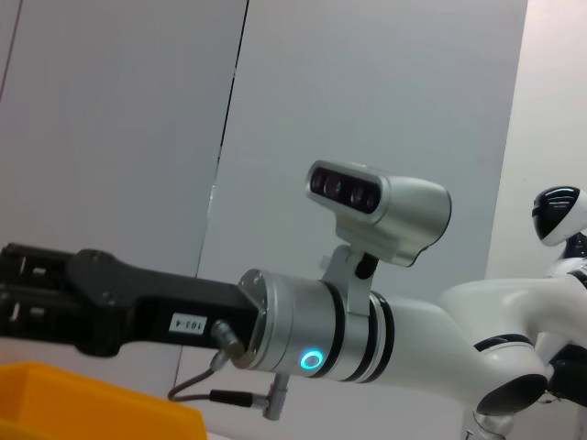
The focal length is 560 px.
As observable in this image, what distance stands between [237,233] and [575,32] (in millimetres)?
2199

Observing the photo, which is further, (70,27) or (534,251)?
(534,251)

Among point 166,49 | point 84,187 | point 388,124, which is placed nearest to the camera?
point 84,187

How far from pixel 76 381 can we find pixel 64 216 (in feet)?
0.519

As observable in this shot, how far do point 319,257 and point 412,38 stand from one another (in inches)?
13.00

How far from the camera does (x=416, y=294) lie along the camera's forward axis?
0.750m

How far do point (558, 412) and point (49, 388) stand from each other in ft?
7.482

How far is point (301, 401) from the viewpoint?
2.533 feet

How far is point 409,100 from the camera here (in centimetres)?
77.5

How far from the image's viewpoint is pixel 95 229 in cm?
59.8

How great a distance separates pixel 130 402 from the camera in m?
0.489

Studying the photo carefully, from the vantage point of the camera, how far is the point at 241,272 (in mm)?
810

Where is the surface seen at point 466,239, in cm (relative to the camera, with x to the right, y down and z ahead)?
(23.5, 2.2, 73.8)

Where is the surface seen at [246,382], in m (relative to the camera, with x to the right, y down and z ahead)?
(-0.058, 0.227, 0.793)

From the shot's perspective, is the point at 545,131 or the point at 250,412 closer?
the point at 250,412

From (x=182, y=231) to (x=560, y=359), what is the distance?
1494 mm

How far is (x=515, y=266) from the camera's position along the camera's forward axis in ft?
7.879

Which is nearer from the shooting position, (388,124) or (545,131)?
(388,124)

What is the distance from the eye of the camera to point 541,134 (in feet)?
7.866

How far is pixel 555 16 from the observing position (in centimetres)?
242.9

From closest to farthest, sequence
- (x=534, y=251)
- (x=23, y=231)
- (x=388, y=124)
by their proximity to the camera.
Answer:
1. (x=23, y=231)
2. (x=388, y=124)
3. (x=534, y=251)

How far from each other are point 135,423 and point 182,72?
42.6cm

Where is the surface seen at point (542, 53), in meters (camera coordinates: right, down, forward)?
(1.091, -0.725, 2.418)
